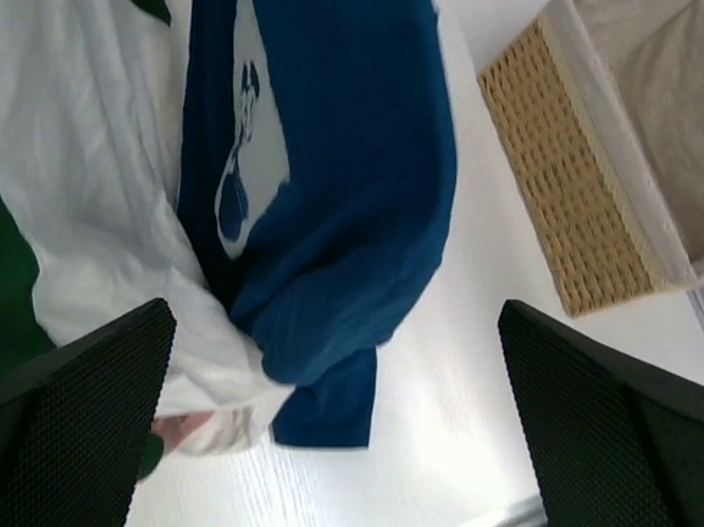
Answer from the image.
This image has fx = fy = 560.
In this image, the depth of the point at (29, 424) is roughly 8.4 cm.
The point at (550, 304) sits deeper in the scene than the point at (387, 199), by 44.6 cm.
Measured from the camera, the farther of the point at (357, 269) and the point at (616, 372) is the point at (357, 269).
